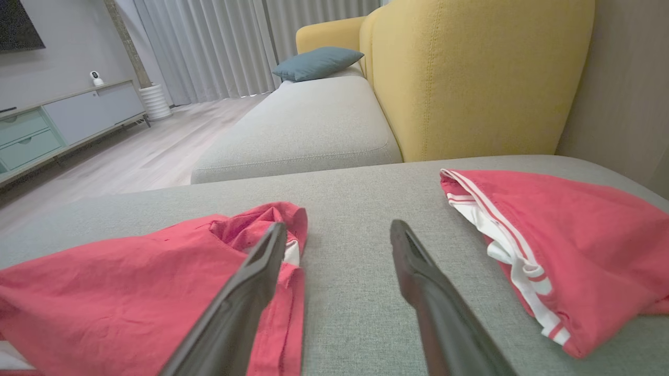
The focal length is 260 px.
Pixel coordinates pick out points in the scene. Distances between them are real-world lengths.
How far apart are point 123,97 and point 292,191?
10.121 feet

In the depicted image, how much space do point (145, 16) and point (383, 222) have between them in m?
4.468

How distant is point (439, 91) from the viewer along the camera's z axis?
1.587 ft

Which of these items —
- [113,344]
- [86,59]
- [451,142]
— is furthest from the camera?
[86,59]

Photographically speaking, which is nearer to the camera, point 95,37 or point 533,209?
point 533,209

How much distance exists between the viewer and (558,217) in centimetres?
22.1

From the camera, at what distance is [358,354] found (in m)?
0.187

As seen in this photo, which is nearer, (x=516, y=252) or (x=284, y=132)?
(x=516, y=252)

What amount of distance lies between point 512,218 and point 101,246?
37.6cm

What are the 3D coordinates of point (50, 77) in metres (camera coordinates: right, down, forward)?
(-2.460, -1.138, 2.073)

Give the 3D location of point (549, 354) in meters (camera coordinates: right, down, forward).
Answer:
(0.148, 0.101, 0.171)

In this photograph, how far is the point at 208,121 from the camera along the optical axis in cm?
262.3

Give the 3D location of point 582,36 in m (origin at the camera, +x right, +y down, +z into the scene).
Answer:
(0.422, -0.295, 0.411)

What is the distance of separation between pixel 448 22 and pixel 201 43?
3.913 meters

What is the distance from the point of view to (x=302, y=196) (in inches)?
14.75

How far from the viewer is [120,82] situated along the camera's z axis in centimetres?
243.2

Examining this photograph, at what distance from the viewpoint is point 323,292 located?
23.1 centimetres

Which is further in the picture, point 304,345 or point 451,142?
point 451,142

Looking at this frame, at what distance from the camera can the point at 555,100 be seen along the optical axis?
0.471 metres

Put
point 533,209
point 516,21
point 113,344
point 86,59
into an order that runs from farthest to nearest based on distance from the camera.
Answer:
point 86,59 → point 516,21 → point 533,209 → point 113,344

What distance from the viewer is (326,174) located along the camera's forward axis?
0.446 meters

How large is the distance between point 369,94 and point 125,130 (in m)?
3.079

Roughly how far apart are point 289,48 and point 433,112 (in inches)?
136.17
